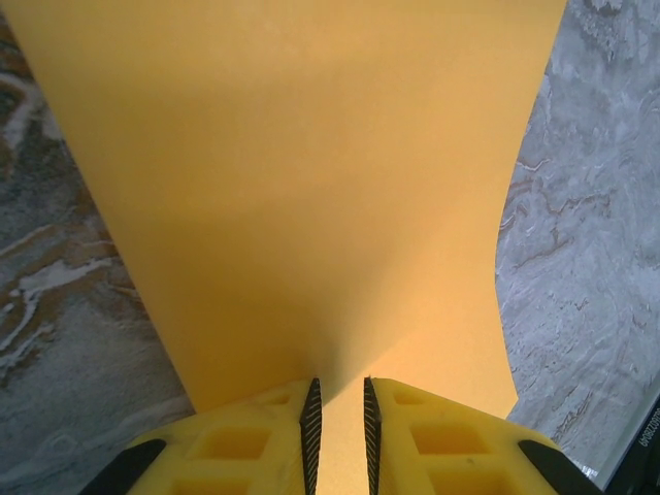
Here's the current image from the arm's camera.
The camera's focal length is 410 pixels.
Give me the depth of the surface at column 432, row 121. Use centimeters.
9.9 centimeters
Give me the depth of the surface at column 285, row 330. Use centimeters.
8.4 centimeters
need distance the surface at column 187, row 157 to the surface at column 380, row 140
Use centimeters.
4.3 centimeters
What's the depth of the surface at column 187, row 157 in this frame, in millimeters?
65 millimeters
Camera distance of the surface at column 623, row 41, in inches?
6.6 inches
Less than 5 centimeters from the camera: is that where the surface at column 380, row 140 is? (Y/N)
N
